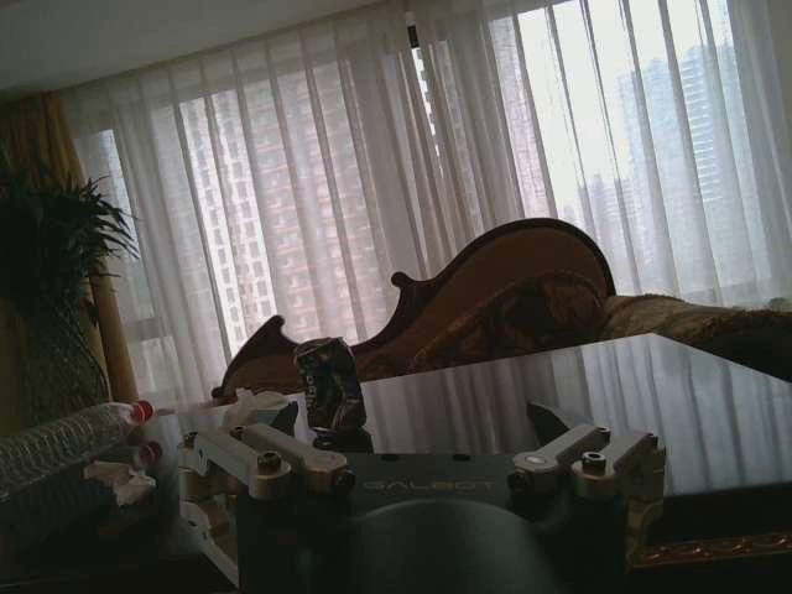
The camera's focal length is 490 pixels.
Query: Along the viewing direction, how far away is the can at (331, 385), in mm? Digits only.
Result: 492
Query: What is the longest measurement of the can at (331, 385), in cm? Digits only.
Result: 9.4
